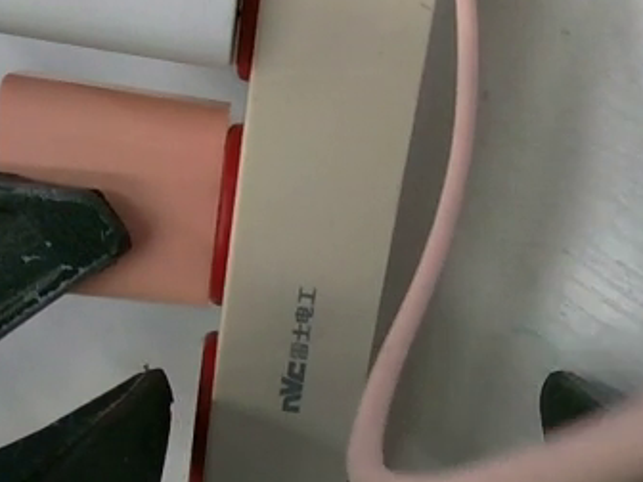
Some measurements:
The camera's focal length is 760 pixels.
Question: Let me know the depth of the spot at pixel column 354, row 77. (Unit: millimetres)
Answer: The range from the camera to the spot at pixel column 354, row 77 is 131 millimetres.

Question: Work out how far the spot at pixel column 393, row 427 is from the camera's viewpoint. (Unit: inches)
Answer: The z-distance from the camera to the spot at pixel column 393, row 427 is 7.1 inches.

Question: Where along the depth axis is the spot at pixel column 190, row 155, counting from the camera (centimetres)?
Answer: The camera is separated from the spot at pixel column 190, row 155 by 13.8 centimetres.

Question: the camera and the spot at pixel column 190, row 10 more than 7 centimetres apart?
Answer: Yes

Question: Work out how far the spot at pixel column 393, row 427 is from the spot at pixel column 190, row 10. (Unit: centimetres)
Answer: The actual distance between the spot at pixel column 393, row 427 and the spot at pixel column 190, row 10 is close to 10.7 centimetres.

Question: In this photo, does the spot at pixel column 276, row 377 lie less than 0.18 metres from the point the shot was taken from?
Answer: Yes

